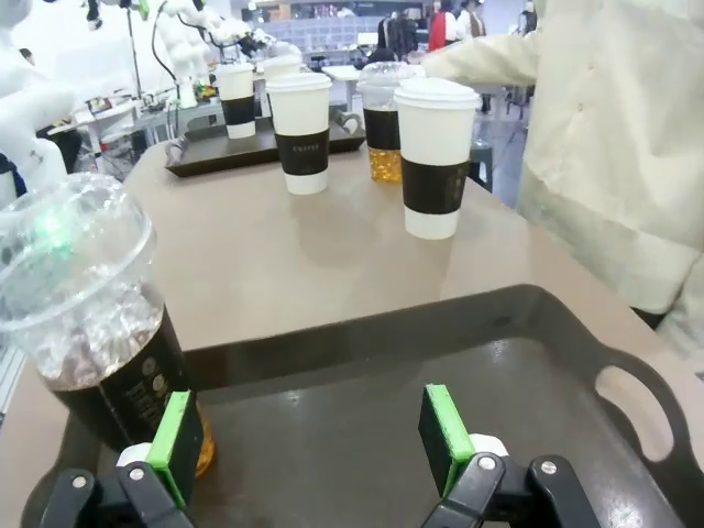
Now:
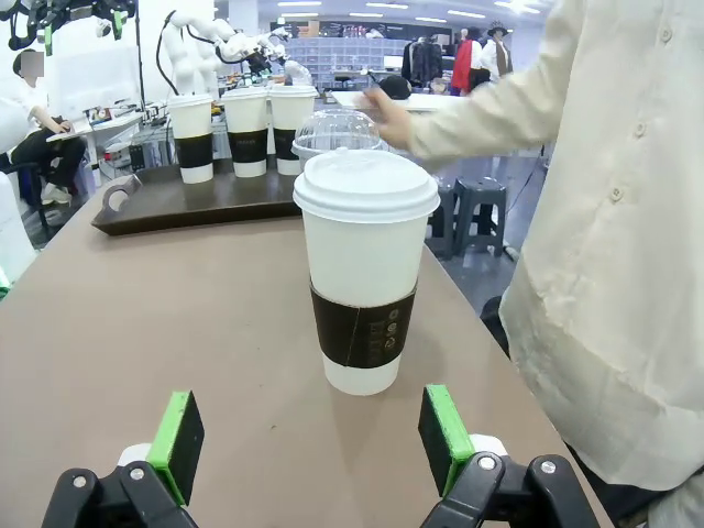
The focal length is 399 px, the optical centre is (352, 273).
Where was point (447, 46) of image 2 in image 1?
[418, 20]
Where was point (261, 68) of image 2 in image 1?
[253, 50]
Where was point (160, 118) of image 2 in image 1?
[156, 105]
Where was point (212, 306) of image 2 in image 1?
[302, 205]
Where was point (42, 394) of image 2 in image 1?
[176, 272]
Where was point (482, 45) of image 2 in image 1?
[455, 17]
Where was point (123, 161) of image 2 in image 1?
[121, 149]
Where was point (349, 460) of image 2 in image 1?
[438, 267]
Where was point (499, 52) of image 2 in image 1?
[473, 22]
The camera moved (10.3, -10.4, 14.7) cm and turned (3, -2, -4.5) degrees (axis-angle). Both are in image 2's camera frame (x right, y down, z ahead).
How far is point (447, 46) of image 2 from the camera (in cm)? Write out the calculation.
Match in image 1: (418, 20)
Lens distortion: too large to triangulate
Depth by eye ≈ 558.8 cm
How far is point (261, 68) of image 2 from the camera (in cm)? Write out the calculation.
Match in image 1: (253, 50)
Lens distortion: too large to triangulate
Depth by eye ≈ 227.3 cm
